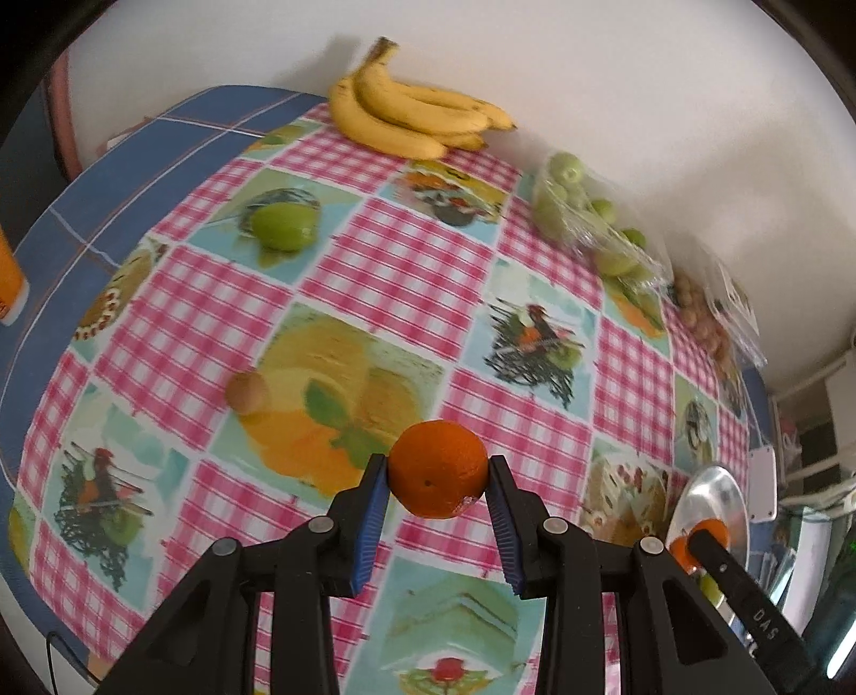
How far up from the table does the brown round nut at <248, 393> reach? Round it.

2 cm

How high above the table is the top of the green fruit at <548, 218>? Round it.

4 cm

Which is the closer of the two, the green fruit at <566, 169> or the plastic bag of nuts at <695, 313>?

the green fruit

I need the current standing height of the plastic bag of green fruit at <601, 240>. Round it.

6 cm

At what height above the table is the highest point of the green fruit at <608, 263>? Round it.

4 cm

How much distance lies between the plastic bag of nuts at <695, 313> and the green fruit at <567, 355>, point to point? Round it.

29 cm

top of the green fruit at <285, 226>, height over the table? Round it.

3 cm

